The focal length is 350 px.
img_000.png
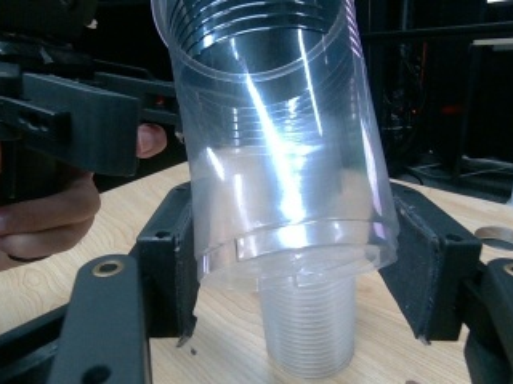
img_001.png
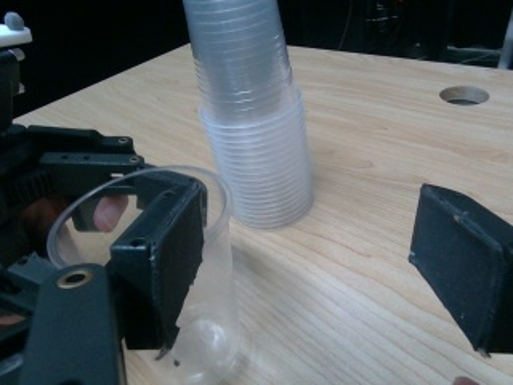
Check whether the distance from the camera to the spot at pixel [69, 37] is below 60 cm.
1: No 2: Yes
1
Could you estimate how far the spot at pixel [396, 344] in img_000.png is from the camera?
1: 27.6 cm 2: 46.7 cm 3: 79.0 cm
1
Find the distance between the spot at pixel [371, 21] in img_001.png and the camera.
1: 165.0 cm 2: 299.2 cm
1
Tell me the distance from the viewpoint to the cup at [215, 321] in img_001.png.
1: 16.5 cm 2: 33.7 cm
1
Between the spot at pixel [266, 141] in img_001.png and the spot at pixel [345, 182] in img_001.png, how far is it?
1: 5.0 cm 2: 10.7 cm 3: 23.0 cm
2
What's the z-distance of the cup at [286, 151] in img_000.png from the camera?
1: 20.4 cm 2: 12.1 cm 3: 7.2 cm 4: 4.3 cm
3
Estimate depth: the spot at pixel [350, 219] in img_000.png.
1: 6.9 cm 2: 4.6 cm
1
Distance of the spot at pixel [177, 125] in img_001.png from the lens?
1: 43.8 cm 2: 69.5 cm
1
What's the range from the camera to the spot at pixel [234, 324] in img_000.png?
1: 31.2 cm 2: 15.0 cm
1
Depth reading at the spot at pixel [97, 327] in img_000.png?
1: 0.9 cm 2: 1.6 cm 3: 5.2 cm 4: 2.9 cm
3
